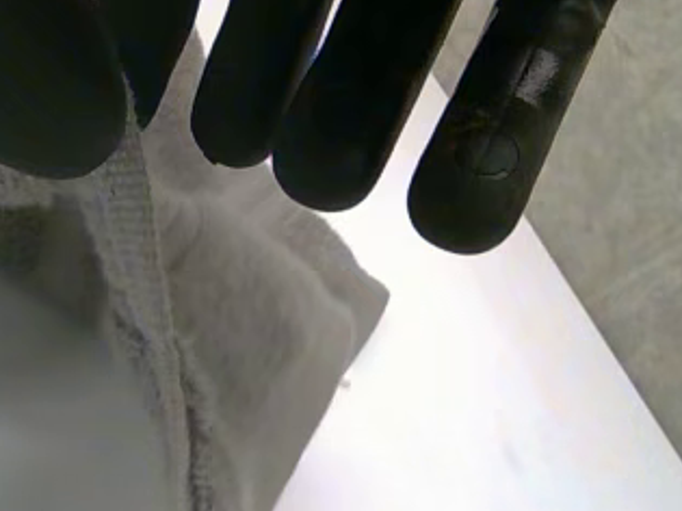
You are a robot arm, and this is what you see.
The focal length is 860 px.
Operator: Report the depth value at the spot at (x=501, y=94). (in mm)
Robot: I'd estimate 118 mm.
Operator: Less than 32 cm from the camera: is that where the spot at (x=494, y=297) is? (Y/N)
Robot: N
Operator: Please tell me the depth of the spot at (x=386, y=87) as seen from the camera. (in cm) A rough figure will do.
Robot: The depth is 13 cm.
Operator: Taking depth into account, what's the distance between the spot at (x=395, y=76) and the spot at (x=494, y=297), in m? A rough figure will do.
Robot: ~0.47 m
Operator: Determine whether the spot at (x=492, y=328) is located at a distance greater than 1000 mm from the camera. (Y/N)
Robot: N
